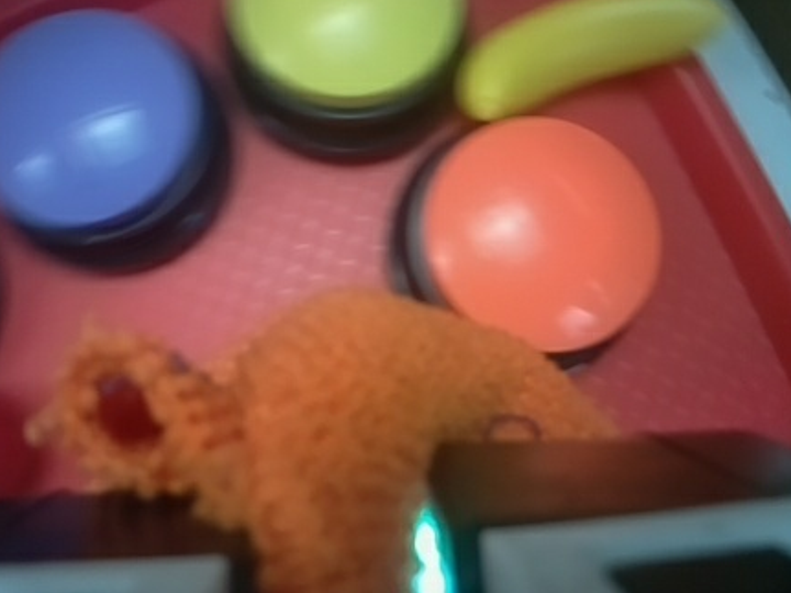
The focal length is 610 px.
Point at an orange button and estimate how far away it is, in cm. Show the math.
Position in the image: (540, 215)
Opposite edges: (431, 181), (654, 278)
Size in pixels = √((654 − 431)² + (278 − 181)²) = 243 px
Actual size ≈ 7.2 cm
Depth = focal length × actual size / size in pixels = 610 × 7.2 / 243 = 18.1 cm
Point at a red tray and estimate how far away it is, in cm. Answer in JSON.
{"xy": [740, 344], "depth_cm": 21.0}
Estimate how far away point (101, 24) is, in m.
0.183
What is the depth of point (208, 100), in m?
0.198
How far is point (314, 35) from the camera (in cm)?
18.0
